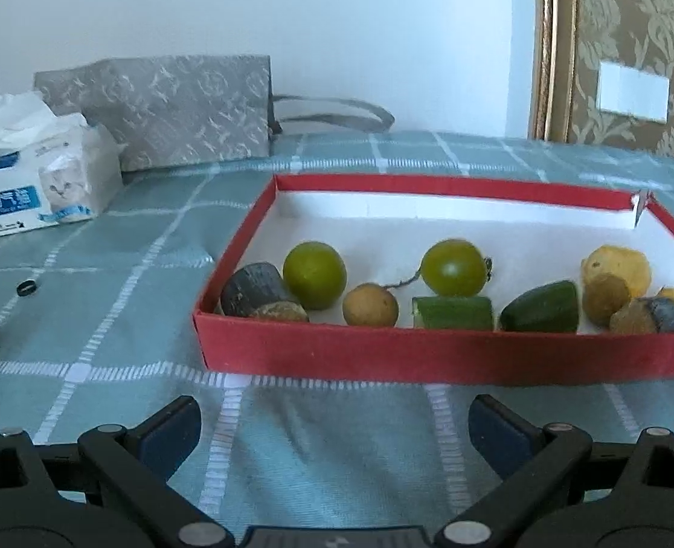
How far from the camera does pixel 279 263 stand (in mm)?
288

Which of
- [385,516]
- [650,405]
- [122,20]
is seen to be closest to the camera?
[385,516]

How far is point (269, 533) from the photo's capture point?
59mm

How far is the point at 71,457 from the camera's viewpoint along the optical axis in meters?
0.08

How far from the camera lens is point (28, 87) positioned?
69.5 cm

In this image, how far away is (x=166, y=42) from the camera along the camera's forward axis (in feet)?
2.27

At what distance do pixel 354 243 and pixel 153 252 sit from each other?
0.479ft

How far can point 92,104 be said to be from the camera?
431 millimetres

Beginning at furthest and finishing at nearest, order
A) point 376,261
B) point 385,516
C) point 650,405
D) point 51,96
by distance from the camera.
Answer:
1. point 51,96
2. point 376,261
3. point 650,405
4. point 385,516

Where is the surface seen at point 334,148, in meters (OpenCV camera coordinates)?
(-0.003, -0.152, 0.536)

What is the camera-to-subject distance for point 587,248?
0.31 meters

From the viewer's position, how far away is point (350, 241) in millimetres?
315

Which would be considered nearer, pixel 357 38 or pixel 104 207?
pixel 104 207

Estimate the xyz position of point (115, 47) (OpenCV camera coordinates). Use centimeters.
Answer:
(-40.3, -41.9, 68.3)

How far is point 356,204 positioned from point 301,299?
140mm

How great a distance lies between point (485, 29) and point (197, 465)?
2.658ft

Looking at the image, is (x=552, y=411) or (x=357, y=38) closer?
(x=552, y=411)

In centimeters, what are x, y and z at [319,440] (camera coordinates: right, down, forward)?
(-0.7, 6.6, 17.1)

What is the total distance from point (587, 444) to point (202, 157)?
0.47 metres

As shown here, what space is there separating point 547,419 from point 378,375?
7.9cm

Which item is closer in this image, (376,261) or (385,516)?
(385,516)

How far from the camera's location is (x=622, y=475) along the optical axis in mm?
66

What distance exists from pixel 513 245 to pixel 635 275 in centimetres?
9.5
